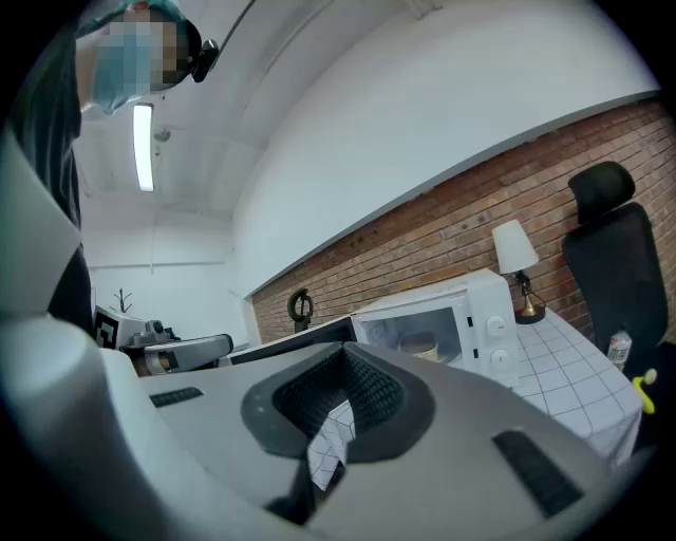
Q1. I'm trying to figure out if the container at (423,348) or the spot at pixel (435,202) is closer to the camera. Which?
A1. container at (423,348)

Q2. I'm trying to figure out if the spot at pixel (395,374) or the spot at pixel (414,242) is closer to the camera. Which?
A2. spot at pixel (395,374)

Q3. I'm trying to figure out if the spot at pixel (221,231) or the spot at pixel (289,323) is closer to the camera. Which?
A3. spot at pixel (289,323)

